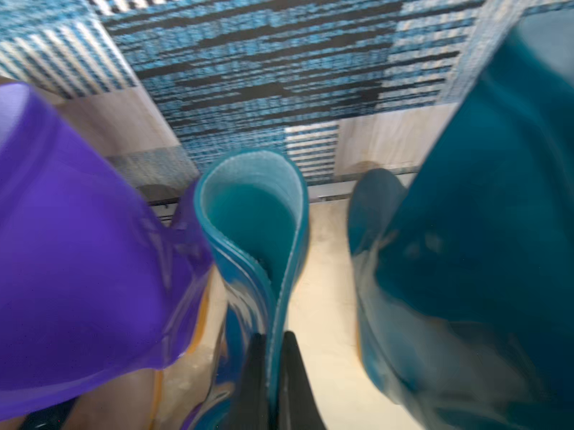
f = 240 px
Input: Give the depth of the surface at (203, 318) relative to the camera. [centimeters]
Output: roughly 31.7cm
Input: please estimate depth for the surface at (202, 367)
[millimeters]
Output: roughly 301mm
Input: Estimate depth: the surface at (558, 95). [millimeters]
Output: roughly 92mm
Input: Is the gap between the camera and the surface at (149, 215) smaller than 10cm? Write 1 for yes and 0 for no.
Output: 0
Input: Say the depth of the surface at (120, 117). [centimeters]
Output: roughly 27.3cm
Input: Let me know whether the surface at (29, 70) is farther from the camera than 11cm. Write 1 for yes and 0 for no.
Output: 1
